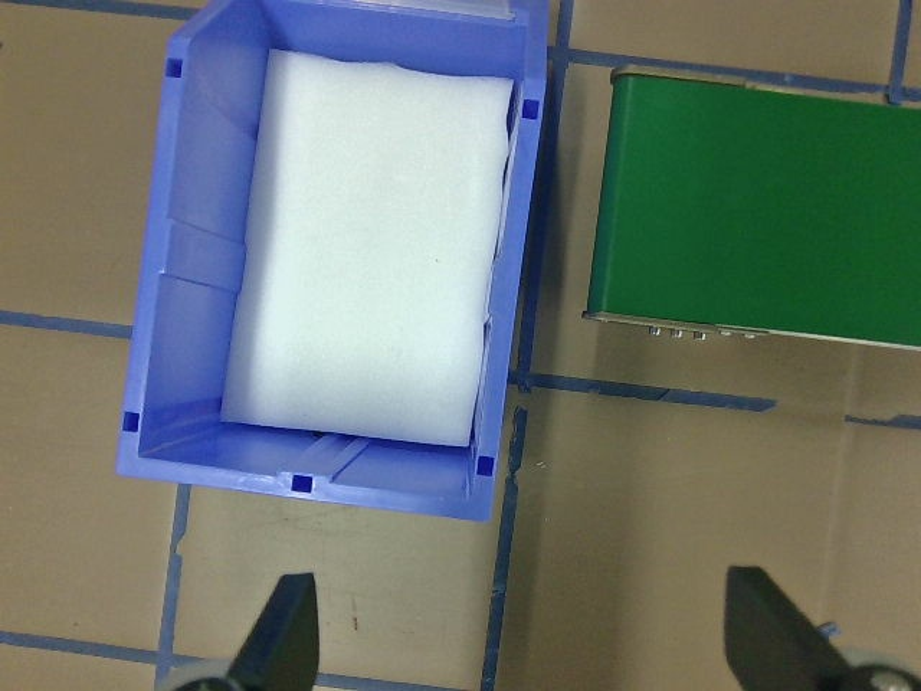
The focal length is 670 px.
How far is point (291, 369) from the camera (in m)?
0.456
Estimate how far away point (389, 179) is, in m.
0.457
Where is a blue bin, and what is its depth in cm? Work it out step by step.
Position in the image: (177, 439)
Edges: (149, 216), (522, 261)
Apparent size = √((522 - 149)² + (261 - 216)²) = 376 px
Actual size ≈ 20.0 cm
Depth = focal length × actual size / apparent size = 670 × 20.0 / 376 = 35.6 cm
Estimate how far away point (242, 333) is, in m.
0.456
